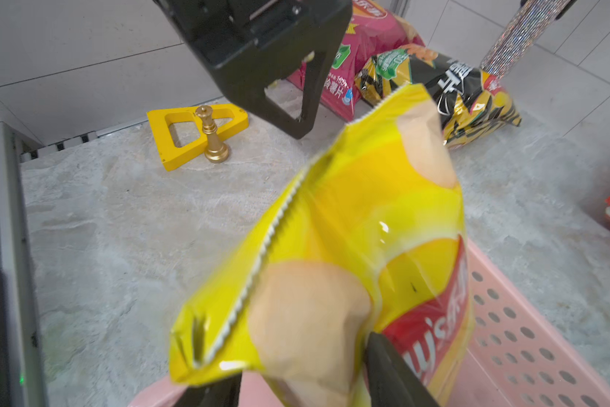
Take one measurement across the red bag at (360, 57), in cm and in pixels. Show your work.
Physical size ≈ 17.7 cm
Opposite edges: (325, 105), (393, 14)
Size in pixels = sqrt((393 - 325)^2 + (105 - 14)^2) = 114 px
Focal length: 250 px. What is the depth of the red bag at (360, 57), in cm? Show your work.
Distance = focal length * physical size / size in pixels = 250 * 17.7 / 114 = 38.8 cm
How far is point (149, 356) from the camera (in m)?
0.22
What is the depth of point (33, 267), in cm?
25.0
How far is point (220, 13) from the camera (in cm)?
10.3
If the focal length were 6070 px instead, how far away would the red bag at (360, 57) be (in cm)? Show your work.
Distance = focal length * physical size / size in pixels = 6070 * 17.7 / 114 = 942.4 cm
